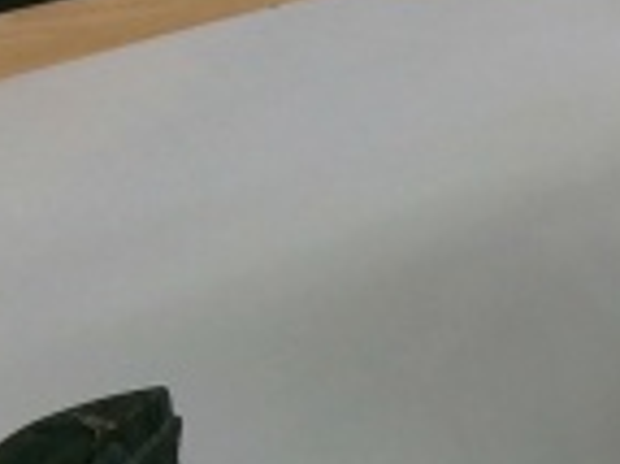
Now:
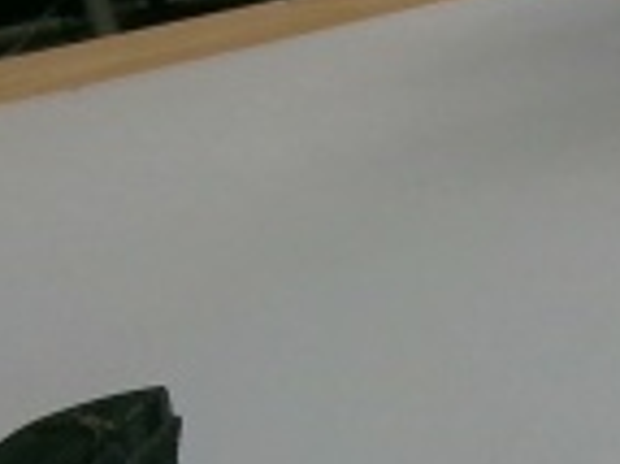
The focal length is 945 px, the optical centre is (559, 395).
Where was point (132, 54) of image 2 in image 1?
out of view
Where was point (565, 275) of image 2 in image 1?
[221, 461]
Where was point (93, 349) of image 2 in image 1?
out of view
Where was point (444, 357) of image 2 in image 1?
out of view
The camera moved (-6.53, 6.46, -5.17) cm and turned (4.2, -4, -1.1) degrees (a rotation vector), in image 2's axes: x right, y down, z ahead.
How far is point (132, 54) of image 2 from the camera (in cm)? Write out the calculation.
In image 1: out of view, so can't triangulate
Depth: about 42.9 cm
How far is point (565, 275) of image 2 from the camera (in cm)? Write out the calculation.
In image 1: (221, 461)
Lens distortion: small
With the camera's turn undone = (221, 461) rotated by (-4.2, 4, 1.1) degrees = (290, 523)
Disparity in x = 290 - 565 = -275 px
Pixels from centre = 290 - 559 = -269 px
Depth = (focal length * move right - pixels from centre * move ahead) / disparity = (945 * (-6.53) - (-269) * (-5.17)) / (-275) = (-6170.85 - 1390.73) / (-275) = -7561.58 / (-275) = 27.5 cm
